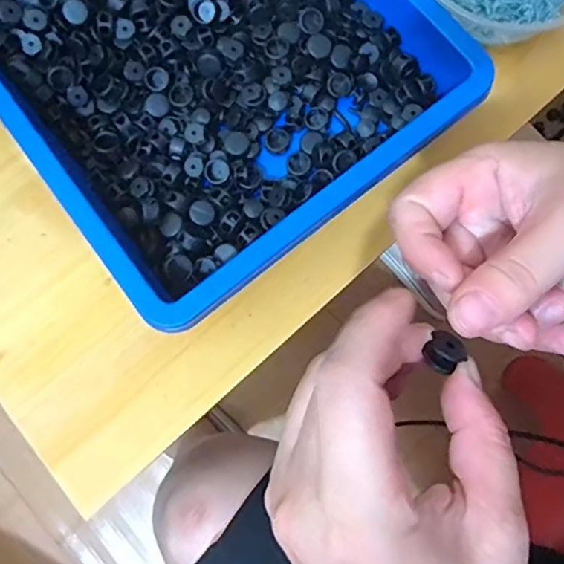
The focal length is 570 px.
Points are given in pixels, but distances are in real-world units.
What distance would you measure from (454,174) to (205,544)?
0.274m

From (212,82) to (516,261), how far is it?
0.243 m

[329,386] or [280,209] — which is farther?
[280,209]

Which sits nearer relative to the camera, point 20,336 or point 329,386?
point 329,386

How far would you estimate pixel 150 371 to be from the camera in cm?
36.7

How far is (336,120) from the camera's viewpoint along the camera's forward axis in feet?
1.234

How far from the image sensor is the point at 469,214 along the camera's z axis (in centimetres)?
21.5

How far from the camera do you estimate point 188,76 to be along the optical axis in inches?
14.41

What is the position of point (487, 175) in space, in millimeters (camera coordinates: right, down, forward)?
(79, -41, 210)

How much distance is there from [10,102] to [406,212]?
24.6cm

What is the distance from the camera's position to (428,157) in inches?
15.21

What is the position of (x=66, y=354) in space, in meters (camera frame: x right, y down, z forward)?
(-0.136, 0.044, 0.368)

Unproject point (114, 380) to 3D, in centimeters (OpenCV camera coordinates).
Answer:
(-10.4, 5.9, 36.4)

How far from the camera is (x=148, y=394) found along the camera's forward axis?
36.3 cm

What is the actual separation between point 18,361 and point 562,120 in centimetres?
87.4

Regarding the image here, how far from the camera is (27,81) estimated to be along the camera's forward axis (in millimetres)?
351

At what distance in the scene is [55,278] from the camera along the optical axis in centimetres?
37.8

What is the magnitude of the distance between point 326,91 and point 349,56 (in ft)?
0.089

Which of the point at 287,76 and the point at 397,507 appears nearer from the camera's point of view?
the point at 397,507

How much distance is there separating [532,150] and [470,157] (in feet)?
0.073

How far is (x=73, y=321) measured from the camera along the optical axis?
0.373 m
